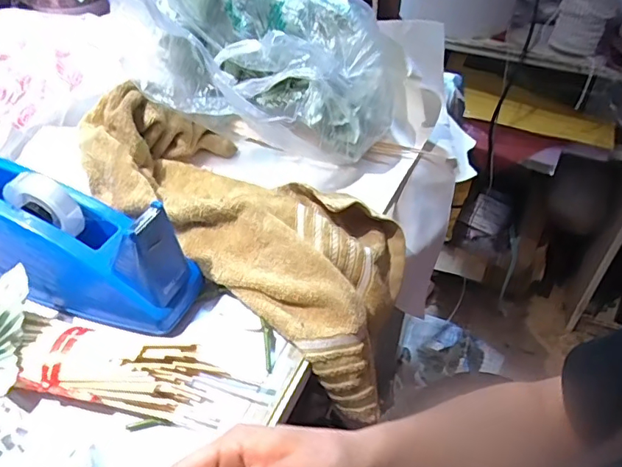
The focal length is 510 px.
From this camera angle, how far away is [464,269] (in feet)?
4.24

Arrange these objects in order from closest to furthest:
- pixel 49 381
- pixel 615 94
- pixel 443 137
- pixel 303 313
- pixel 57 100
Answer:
1. pixel 49 381
2. pixel 303 313
3. pixel 443 137
4. pixel 57 100
5. pixel 615 94

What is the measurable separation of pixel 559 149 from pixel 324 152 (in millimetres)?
698

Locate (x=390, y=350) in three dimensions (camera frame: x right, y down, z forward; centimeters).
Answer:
(18.7, 27.6, 118.8)

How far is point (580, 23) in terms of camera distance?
0.92m

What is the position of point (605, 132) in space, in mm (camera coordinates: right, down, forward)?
(595, -203, 996)

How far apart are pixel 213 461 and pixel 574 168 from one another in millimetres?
1168

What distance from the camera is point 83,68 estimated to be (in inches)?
34.10

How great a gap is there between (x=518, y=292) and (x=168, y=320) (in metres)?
1.22

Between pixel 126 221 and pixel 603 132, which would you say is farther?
pixel 603 132

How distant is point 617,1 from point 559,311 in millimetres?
826

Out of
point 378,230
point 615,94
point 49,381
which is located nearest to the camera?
point 49,381

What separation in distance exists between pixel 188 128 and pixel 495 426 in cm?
42.8

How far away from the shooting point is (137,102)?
540mm

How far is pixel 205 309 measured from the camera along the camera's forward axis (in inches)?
18.61

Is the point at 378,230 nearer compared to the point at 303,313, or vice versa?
the point at 303,313

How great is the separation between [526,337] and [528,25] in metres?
0.80

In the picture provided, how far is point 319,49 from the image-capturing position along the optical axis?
53.6cm

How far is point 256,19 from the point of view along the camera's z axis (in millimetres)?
594

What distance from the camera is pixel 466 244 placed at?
4.382 ft

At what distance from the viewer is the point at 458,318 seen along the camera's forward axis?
1396mm

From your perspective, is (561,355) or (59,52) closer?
(59,52)

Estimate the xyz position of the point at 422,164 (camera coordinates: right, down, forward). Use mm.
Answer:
(133, -82, 602)
